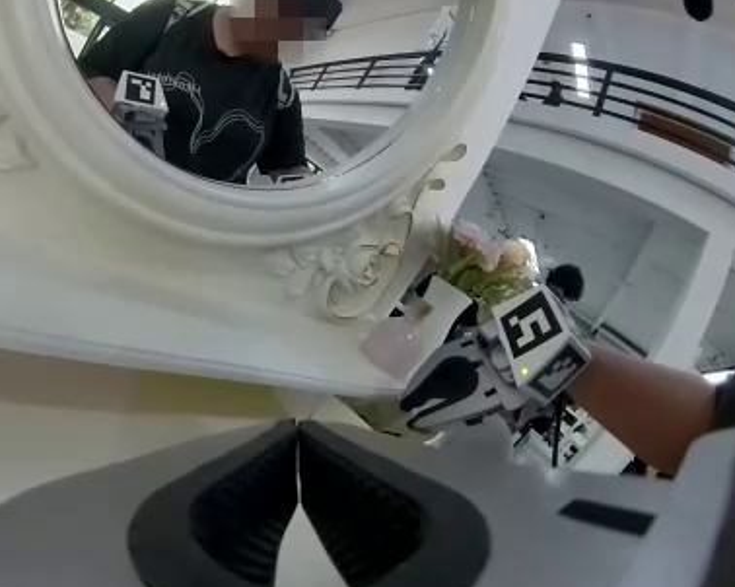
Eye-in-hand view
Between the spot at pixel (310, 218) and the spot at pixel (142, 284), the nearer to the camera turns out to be the spot at pixel (142, 284).
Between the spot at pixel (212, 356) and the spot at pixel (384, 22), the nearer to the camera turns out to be the spot at pixel (212, 356).
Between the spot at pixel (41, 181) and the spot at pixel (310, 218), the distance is 240 millimetres.
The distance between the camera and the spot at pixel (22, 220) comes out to 117 millimetres.
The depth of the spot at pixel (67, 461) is 113 millimetres.
